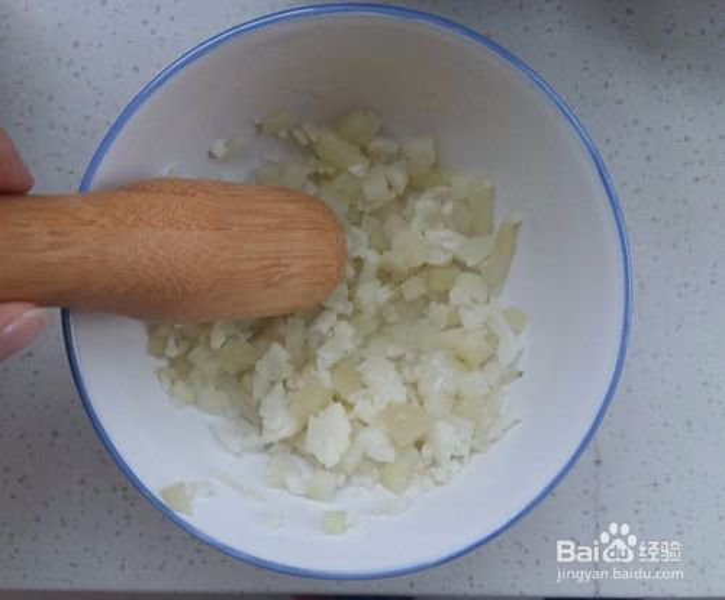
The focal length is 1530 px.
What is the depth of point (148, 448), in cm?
33.5
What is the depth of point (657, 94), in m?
0.36
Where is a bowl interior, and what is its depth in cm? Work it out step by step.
Location: (540, 277)
Edge pixels: (335, 573), (413, 21)
Size in pixels = √((413 − 335)² + (573 − 21)²) = 557 px
Actual size ≈ 12.3 cm
Depth = focal length × actual size ÷ size in pixels = 1530 × 12.3 ÷ 557 = 33.8 cm
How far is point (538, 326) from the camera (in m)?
0.35
